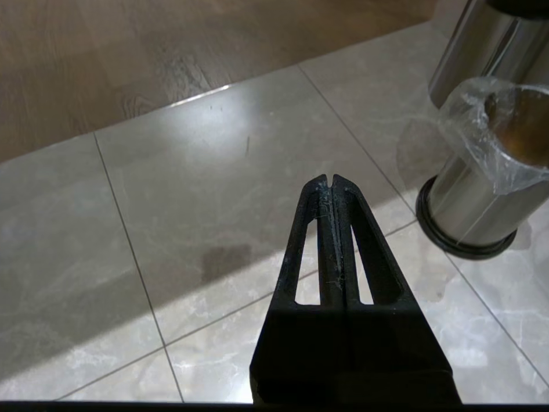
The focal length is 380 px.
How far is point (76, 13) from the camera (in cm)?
128.7
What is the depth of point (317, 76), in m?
1.131
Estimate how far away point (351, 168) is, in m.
0.947
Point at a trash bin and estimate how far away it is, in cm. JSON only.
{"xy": [505, 173], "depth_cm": 57.1}
